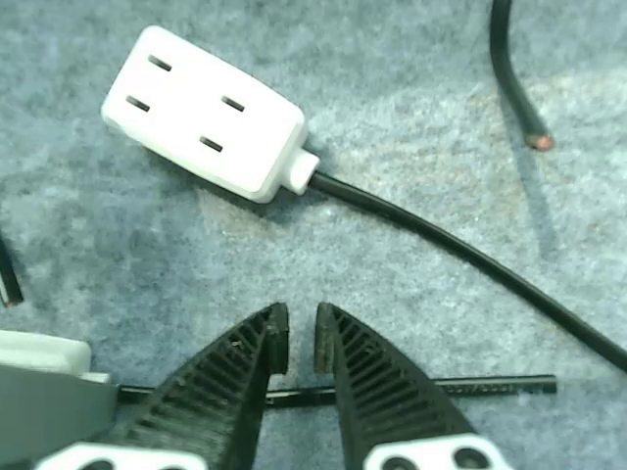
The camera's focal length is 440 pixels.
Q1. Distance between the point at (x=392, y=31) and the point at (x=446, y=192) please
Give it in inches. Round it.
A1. 2in

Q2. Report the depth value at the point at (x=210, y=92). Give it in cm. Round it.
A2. 12cm

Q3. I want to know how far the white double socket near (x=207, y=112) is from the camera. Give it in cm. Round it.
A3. 12cm

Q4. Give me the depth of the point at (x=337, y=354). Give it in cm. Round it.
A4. 10cm

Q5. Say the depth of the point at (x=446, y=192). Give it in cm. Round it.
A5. 13cm

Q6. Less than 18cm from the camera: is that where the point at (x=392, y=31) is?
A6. yes

